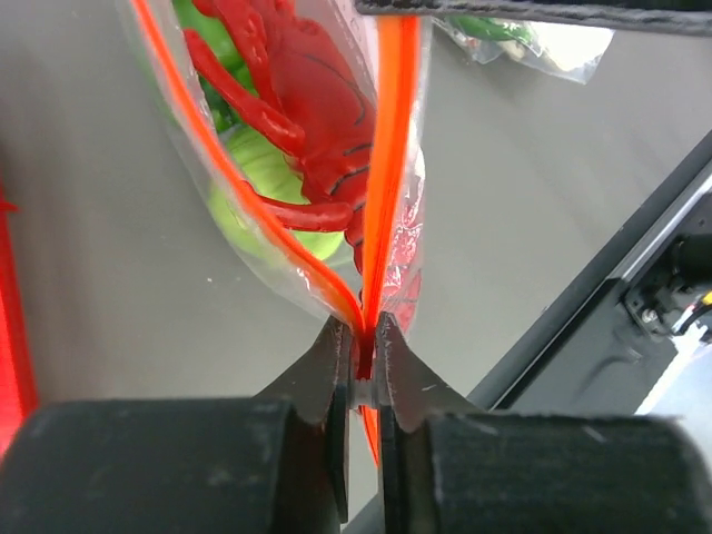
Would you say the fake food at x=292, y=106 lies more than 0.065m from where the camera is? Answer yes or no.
yes
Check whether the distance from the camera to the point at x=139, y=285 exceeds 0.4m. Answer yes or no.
no
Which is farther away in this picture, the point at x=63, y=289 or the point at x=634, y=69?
the point at x=634, y=69
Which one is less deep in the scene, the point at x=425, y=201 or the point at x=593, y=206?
the point at x=425, y=201
